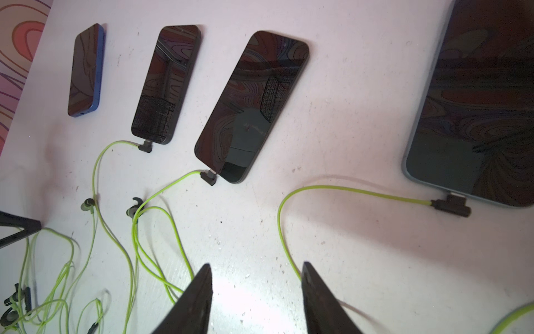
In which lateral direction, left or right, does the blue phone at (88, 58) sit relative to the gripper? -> left
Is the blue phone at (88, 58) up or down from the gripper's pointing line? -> up
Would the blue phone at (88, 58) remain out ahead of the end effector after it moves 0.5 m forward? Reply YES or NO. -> NO
